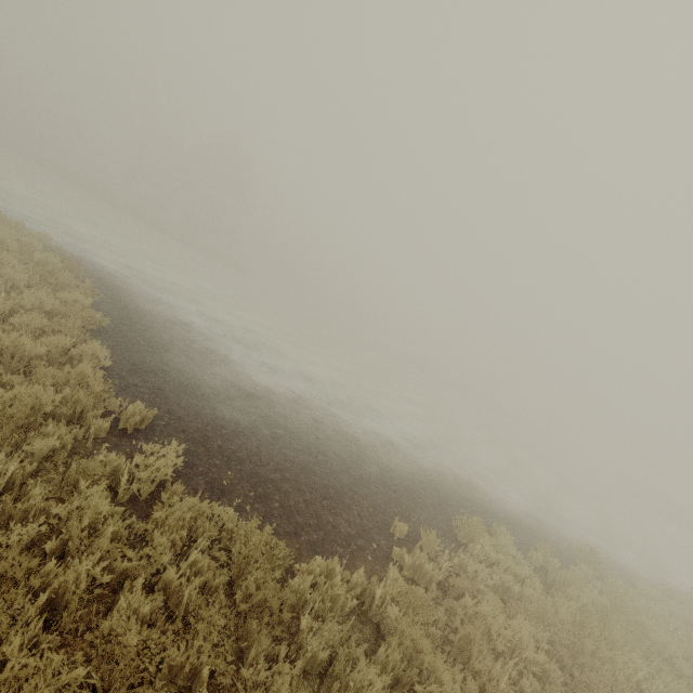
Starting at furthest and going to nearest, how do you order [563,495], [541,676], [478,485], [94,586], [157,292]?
[563,495], [157,292], [478,485], [541,676], [94,586]

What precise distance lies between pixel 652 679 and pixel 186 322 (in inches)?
594

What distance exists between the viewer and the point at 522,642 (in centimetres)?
487

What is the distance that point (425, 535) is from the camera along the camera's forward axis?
264 inches

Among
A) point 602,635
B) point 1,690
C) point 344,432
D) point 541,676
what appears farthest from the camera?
point 344,432

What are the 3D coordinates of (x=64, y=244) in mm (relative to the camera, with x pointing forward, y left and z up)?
(14141, 11511, 4176)

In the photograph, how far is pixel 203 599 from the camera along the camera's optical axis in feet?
11.0

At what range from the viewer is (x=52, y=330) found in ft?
22.1

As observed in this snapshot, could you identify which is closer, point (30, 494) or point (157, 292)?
point (30, 494)

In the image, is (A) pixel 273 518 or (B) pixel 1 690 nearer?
(B) pixel 1 690

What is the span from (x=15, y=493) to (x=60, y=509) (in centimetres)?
68

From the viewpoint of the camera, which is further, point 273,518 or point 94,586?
point 273,518

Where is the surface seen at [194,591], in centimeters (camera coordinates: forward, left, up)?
(335, 147, -237)

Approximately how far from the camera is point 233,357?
11.8 meters

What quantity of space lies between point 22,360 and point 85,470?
282 cm

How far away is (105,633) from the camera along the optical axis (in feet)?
9.04

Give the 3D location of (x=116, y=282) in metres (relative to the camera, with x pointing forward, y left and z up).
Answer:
(12.89, 8.56, 2.40)

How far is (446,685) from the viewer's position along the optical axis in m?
3.57

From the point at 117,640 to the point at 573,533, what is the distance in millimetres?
16001
